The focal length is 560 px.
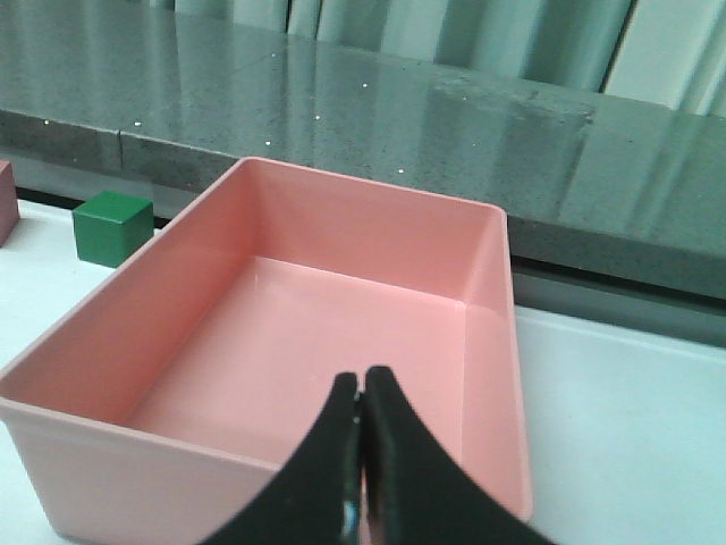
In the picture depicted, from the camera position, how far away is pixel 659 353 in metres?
0.516

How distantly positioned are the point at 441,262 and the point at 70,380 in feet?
1.067

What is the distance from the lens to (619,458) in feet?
1.315

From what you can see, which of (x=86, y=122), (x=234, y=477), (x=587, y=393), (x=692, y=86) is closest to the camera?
(x=234, y=477)

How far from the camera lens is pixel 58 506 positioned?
0.924 feet

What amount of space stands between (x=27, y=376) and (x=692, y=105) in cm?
111.3

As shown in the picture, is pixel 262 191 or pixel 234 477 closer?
pixel 234 477

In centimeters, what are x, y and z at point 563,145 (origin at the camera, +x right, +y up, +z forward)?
(26.1, 14.5, 71.9)

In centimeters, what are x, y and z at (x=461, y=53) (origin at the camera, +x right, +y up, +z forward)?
(19.6, 39.5, 108.0)

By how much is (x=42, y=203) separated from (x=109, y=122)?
0.411 feet

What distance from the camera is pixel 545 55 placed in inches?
41.49

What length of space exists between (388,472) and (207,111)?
60.1 cm

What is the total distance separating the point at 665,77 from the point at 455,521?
1.137m

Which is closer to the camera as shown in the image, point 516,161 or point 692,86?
point 516,161

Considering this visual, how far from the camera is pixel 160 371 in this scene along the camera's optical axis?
0.397 meters

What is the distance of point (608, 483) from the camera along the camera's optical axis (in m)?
0.380

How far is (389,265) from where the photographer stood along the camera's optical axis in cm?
53.1

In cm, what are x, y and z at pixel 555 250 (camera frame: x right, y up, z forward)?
(17.8, 0.8, 51.0)

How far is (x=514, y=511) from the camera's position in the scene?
0.241 m

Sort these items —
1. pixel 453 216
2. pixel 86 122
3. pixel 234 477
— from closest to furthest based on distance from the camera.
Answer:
1. pixel 234 477
2. pixel 453 216
3. pixel 86 122

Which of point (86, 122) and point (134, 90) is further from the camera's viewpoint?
point (134, 90)

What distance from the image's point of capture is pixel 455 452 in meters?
0.377

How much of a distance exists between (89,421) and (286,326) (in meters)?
0.234
